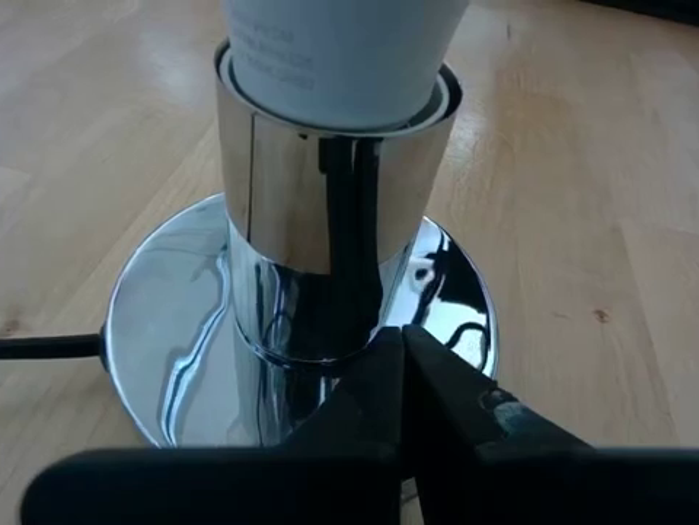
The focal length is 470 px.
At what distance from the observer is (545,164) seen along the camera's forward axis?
232 mm

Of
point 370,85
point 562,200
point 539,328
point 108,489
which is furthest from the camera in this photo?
point 562,200

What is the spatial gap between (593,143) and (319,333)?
21.8 centimetres

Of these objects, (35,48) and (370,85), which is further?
(35,48)

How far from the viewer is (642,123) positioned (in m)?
0.266

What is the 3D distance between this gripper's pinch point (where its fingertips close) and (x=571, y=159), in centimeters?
17.8

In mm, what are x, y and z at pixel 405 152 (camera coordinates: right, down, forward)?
(9, -17, 74)

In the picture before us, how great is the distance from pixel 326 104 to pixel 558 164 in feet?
0.654

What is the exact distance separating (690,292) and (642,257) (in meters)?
0.022

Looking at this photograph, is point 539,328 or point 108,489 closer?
point 108,489

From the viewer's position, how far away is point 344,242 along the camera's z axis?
3.22 inches

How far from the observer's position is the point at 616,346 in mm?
163

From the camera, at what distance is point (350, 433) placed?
0.060 m

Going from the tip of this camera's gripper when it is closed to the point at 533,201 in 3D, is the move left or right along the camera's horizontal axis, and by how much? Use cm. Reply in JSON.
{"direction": "right", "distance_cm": 7.1}

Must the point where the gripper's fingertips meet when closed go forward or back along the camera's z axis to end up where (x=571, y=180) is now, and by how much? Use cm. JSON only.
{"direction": "forward", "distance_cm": 11.7}

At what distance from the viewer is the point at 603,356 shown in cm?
15.9

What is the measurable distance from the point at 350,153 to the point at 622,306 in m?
0.151

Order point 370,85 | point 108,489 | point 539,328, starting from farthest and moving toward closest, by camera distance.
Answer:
point 539,328 > point 370,85 > point 108,489

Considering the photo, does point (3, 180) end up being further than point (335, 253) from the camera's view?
Yes

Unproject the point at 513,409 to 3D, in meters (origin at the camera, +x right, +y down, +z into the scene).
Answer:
(0.024, 0.021, 0.067)

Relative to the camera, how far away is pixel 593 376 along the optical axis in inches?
6.03

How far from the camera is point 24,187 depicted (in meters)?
0.188

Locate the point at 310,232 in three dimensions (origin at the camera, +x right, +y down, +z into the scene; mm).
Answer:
(-7, -5, 80)

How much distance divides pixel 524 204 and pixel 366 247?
149 mm

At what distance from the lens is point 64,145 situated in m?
0.208

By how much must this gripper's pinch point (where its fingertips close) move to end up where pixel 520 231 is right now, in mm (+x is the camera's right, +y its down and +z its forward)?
(60, -33, 88)

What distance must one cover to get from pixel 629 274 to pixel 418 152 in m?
0.153
